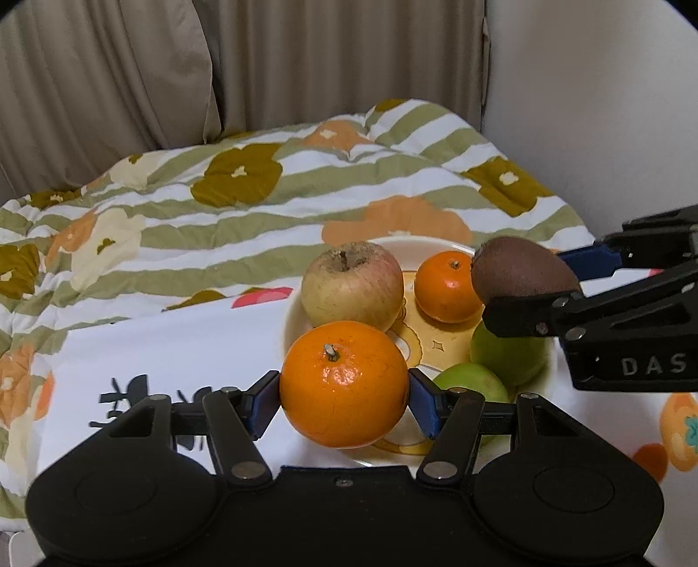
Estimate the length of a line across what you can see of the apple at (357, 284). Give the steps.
Real span: about 6.9 cm
Opposite edges: (301, 281), (403, 288)
Apparent span = sqrt((403 - 301)^2 + (288 - 281)^2) = 102 px
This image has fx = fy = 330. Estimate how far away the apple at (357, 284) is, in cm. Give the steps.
Depth = focal length * real span / apparent span = 330 * 6.9 / 102 = 22.3 cm
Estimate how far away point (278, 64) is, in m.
0.904
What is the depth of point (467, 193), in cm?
66.4
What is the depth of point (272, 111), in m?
1.036
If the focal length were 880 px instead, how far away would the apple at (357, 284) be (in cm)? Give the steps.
Depth = focal length * real span / apparent span = 880 * 6.9 / 102 = 59.5 cm
